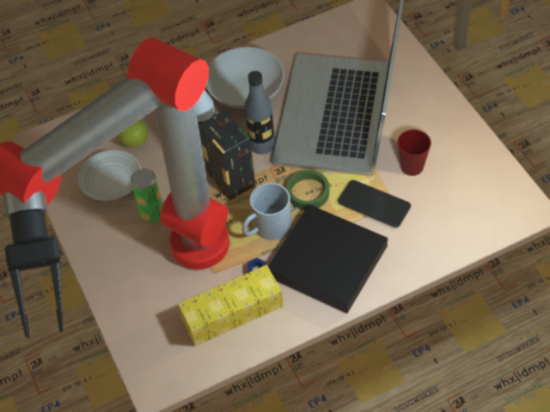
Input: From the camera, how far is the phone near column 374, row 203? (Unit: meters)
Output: 2.25 metres
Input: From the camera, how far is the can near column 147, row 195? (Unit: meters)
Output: 2.18 metres
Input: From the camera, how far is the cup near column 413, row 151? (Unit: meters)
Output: 2.31 metres
